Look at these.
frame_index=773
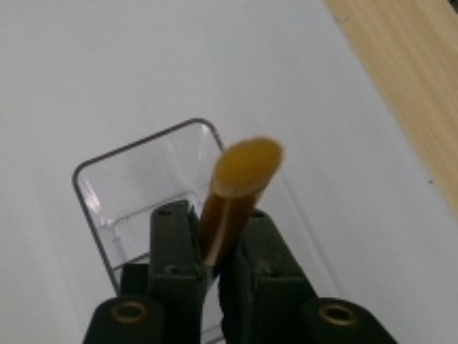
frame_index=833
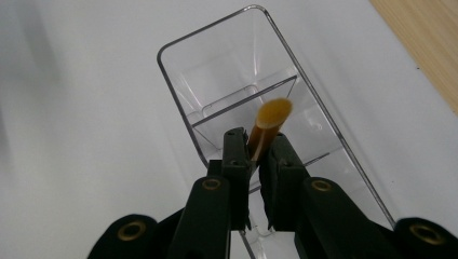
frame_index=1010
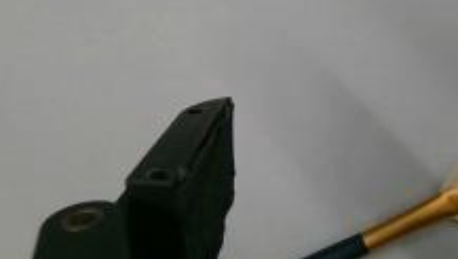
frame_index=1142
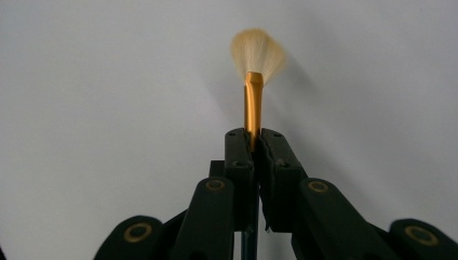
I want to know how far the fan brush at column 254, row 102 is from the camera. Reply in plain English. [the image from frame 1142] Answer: Somewhere near 0.093 m.
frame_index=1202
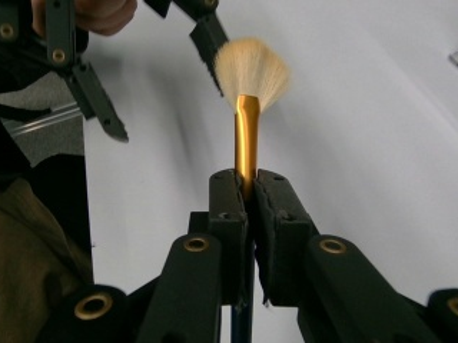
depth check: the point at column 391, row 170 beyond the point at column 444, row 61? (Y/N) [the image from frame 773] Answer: N
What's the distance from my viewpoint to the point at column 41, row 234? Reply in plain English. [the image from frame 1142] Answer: It's 0.151 m away.
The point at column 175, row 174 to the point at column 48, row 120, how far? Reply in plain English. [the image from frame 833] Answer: It's about 0.143 m.
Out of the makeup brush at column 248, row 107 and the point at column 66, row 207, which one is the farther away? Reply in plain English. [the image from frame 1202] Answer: That's the point at column 66, row 207.
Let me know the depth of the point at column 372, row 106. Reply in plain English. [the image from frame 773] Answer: Roughly 0.319 m.
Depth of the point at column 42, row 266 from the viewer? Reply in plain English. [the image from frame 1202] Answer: The camera is 0.285 m from the point at column 42, row 266.
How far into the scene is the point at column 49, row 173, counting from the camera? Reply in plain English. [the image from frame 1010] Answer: Somewhere near 0.205 m.
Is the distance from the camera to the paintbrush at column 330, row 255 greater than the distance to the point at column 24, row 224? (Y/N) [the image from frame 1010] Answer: N
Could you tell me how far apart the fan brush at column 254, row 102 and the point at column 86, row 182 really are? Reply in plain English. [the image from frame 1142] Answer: Looks like 0.126 m.
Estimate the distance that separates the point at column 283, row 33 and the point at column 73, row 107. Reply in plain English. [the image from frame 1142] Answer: That's roughly 0.147 m.
